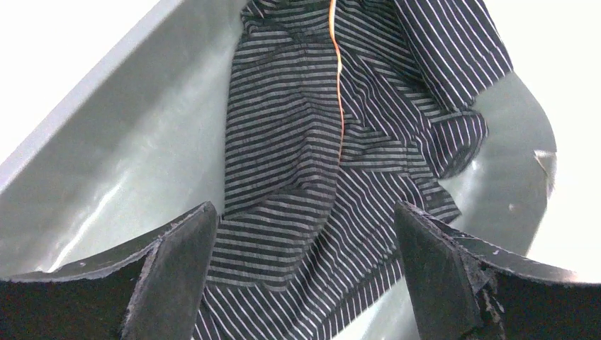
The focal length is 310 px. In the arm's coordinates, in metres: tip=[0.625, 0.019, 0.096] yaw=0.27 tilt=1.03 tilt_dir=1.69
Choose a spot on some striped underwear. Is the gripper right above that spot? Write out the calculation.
Striped underwear: pixel (298, 142)
Spot straight below the gripper: (288, 210)
Error right in the image ≈ 0.006 m
Error up in the image ≈ 0.045 m
Image right, in the arm's axes = (cos(yaw), sin(yaw)) = (cos(0.27), sin(0.27)) = (0.964, 0.267)
Image up, in the arm's axes = (-sin(yaw), cos(yaw)) = (-0.267, 0.964)
Move = error right × image right + error up × image up = 0.006 × (0.964, 0.267) + 0.045 × (-0.267, 0.964) = (-0.006, 0.045) m
New position = tip + move = (0.625, 0.019) + (-0.006, 0.045) = (0.619, 0.064) m
Distance to move = √((-0.006)² + 0.045²) = 0.045 m
Lined up (within 0.02 m)? 0.045 ≥ 0.02, so no
